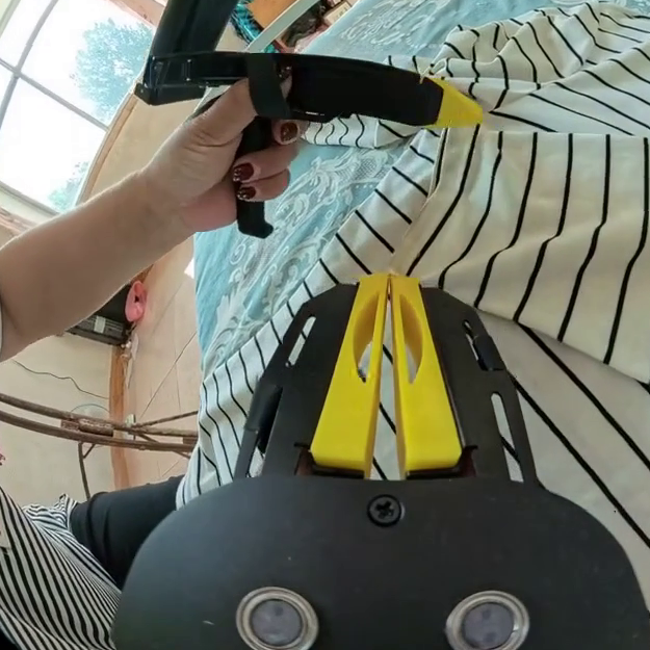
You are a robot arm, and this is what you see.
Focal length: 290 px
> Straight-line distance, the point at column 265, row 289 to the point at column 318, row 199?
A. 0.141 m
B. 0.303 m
A
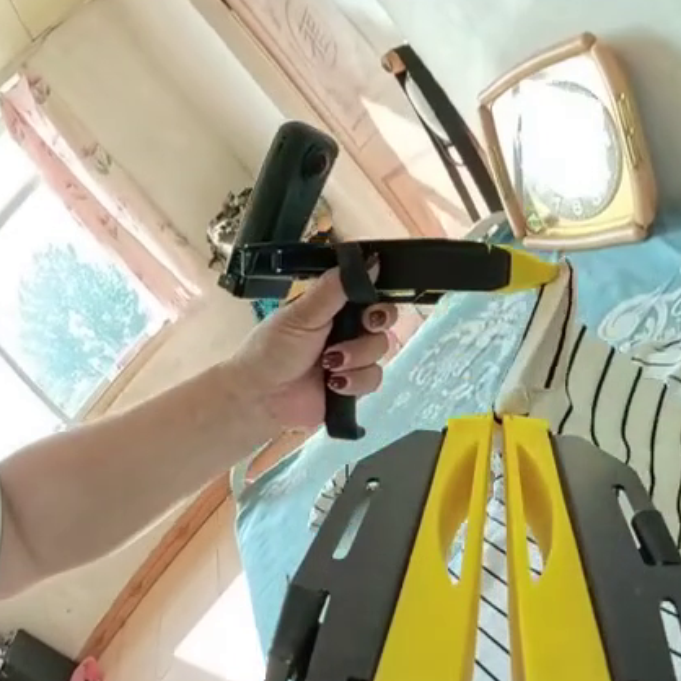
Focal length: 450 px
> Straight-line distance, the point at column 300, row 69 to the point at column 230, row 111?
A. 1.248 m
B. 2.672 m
A
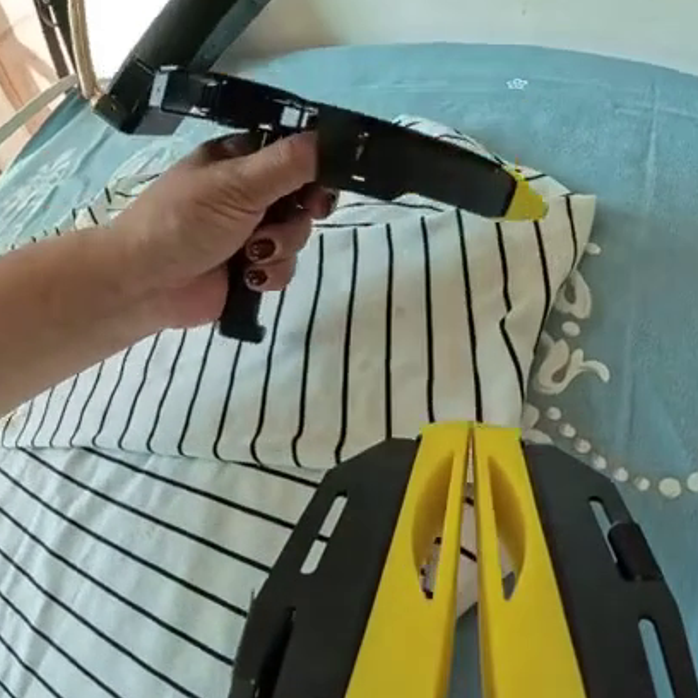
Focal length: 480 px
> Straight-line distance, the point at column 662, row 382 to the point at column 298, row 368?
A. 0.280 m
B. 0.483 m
A
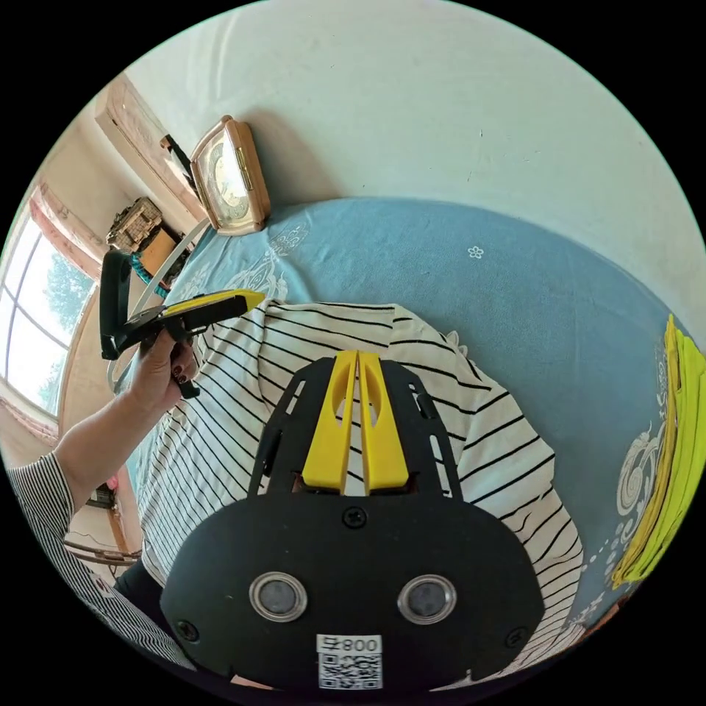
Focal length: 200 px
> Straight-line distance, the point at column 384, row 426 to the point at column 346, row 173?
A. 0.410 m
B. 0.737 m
B
